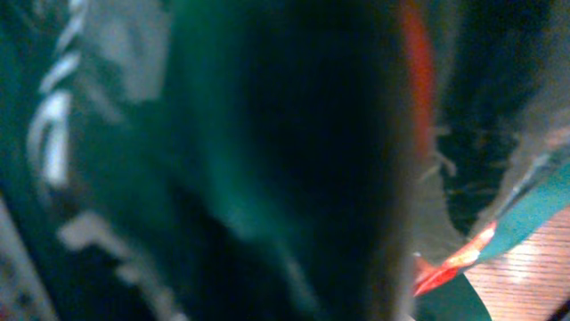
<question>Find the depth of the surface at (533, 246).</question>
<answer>Approximately 13.6 centimeters.</answer>
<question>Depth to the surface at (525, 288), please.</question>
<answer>Somewhere near 14.9 centimeters.</answer>
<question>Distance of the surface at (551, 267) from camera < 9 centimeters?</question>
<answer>no</answer>
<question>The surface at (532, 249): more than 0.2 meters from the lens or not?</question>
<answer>no</answer>
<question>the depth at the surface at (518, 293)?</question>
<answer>15.2 centimeters, roughly.</answer>
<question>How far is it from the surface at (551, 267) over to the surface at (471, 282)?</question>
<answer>About 3.6 centimeters, straight-line.</answer>
